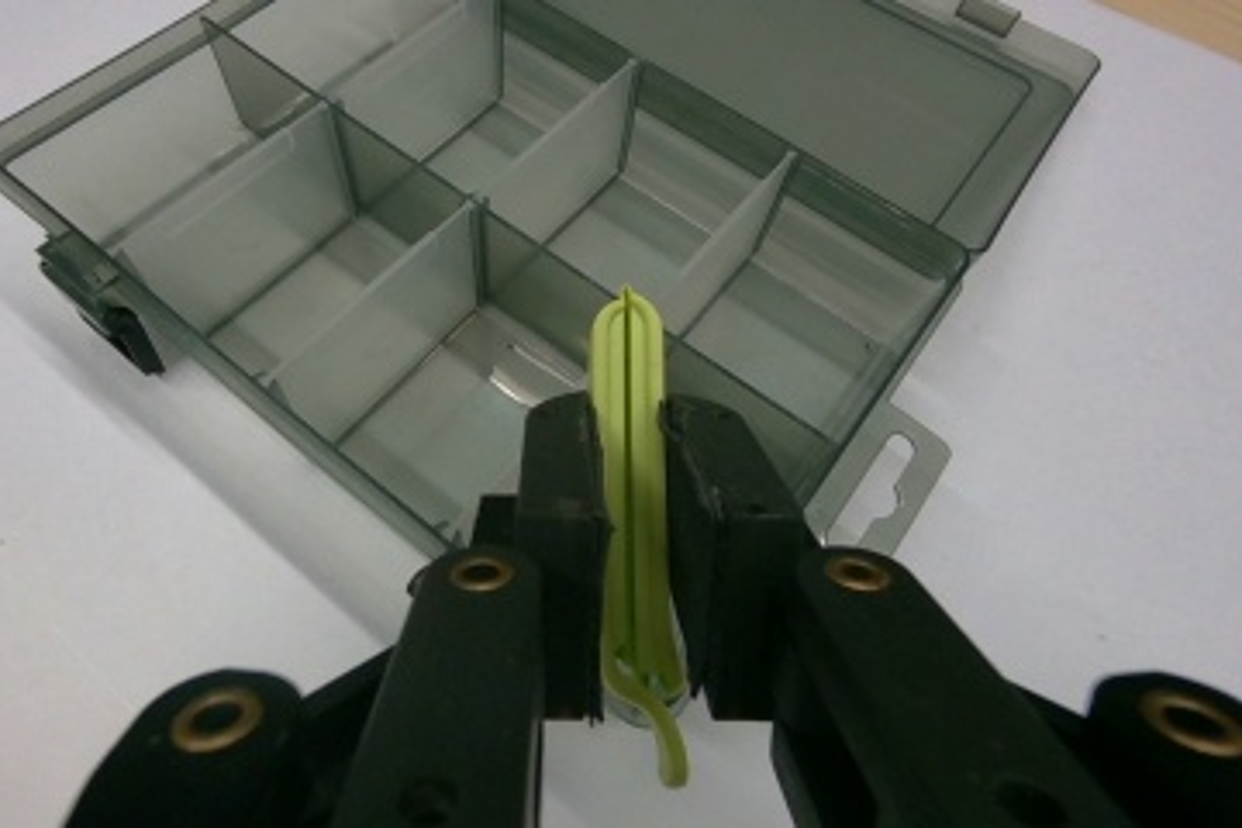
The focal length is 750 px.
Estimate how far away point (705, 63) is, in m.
0.253
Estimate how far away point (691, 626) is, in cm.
7.8
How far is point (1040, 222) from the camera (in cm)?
23.3
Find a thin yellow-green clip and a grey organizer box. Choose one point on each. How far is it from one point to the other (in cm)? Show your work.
Thin yellow-green clip: pixel (643, 681), depth ≈ 8.6 cm
Grey organizer box: pixel (353, 188), depth ≈ 20.7 cm
Offset in the image plane ≈ 11.5 cm
Depth offset = 20.7 - 8.6 = 12.1 cm
Distance = √(offset in the image plane² + depth offset²) = √(11.5² + 12.1²) = 16.7 cm
